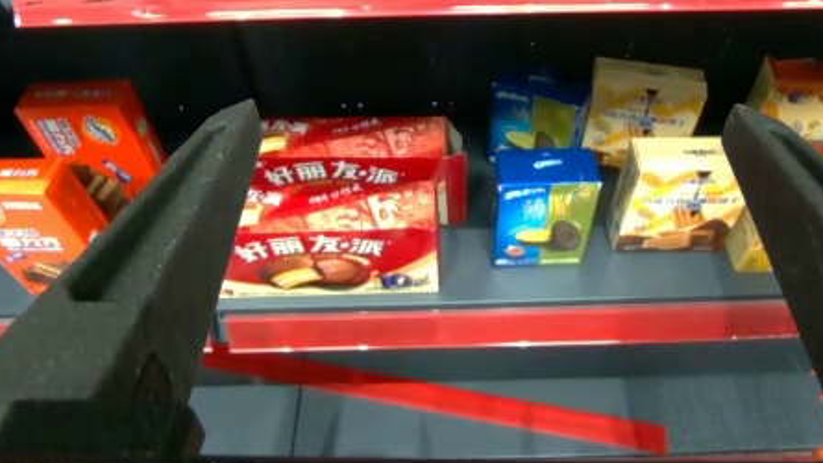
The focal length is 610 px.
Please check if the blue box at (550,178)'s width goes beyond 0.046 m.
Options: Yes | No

Yes

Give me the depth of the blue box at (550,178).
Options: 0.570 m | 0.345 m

0.570 m

